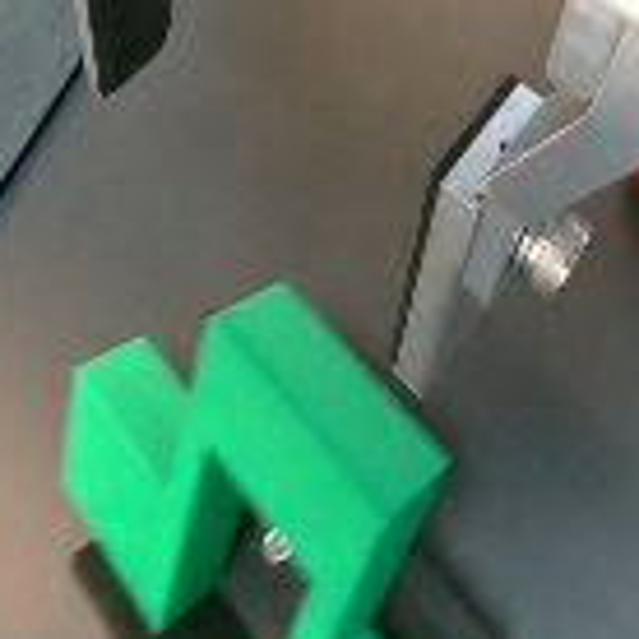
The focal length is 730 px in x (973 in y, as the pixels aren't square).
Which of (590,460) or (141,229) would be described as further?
(141,229)

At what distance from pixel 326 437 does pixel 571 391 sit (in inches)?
4.42

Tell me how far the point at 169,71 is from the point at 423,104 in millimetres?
118

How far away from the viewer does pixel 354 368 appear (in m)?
0.199

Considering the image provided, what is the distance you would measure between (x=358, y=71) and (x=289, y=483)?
16.2cm

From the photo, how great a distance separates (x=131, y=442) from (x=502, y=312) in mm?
134

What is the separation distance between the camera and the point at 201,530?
0.744ft

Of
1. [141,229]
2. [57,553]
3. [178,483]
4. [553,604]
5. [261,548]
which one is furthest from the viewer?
[141,229]

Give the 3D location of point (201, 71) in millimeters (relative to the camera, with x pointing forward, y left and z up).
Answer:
(323, 54, 84)

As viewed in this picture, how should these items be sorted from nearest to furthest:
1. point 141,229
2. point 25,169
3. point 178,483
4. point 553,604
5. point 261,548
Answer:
point 178,483 → point 553,604 → point 261,548 → point 141,229 → point 25,169

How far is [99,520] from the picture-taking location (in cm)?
25.0

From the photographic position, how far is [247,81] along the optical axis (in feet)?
1.035

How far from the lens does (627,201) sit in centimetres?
26.3

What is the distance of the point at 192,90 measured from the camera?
323 mm

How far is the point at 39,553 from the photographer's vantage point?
0.294 metres

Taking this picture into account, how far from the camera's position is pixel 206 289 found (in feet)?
0.981

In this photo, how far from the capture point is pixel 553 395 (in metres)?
0.255

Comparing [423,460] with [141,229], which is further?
[141,229]

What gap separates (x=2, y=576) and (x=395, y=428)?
199 millimetres

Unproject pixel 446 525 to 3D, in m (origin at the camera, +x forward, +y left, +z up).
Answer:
(0.255, -0.043, -0.053)

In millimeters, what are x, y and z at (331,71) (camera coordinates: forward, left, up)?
(305, -4, 77)

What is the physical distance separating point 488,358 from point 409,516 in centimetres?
9.1

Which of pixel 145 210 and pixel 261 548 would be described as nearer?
pixel 261 548
